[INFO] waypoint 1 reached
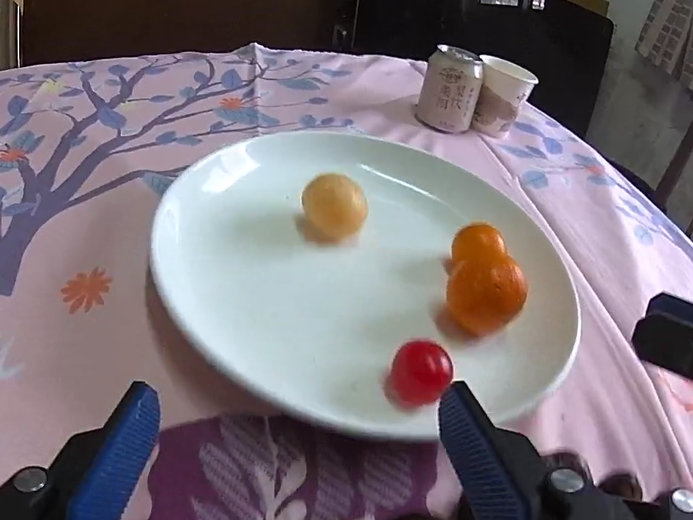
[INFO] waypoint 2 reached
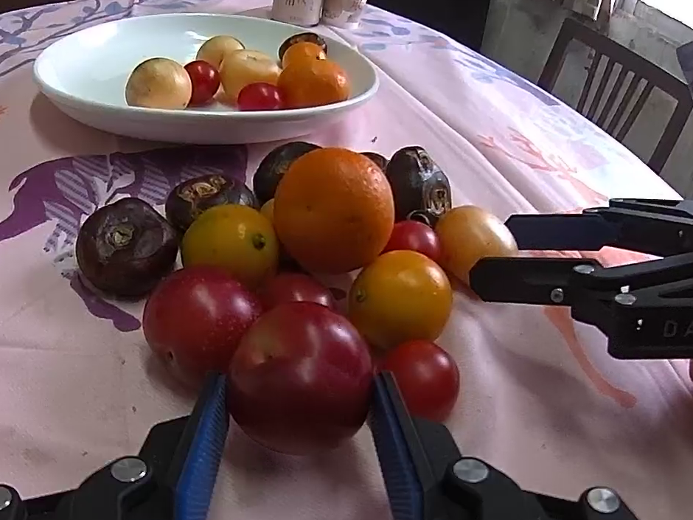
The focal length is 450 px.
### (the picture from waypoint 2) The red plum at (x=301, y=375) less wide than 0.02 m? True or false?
false

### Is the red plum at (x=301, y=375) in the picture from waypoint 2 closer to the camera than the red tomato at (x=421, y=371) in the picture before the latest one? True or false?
true

